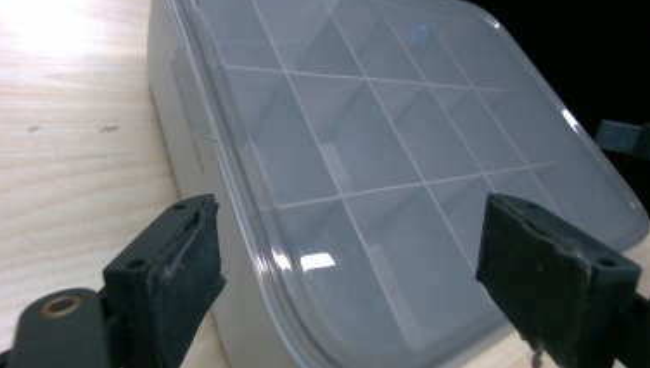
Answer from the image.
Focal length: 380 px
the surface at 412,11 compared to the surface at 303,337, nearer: surface at 303,337
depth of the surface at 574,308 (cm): 6.8
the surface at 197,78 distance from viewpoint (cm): 14.3
